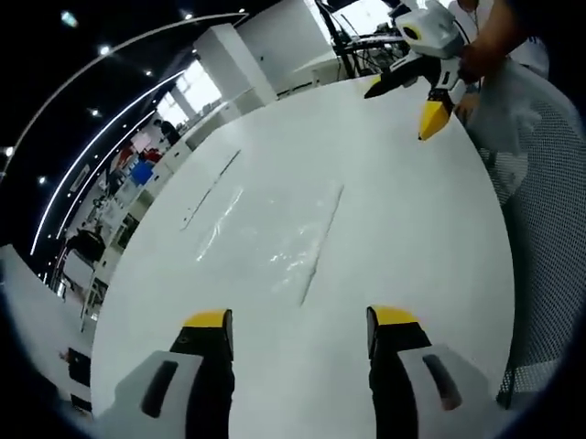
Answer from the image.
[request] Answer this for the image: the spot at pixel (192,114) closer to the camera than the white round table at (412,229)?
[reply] no
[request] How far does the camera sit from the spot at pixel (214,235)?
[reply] approx. 34.0 centimeters
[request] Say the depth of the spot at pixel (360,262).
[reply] approx. 19.2 centimeters
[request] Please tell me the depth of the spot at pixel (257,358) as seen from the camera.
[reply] approx. 16.9 centimeters
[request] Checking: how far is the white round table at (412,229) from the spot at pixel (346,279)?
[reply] approx. 8.9 centimeters
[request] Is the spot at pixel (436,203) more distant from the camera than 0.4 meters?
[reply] no
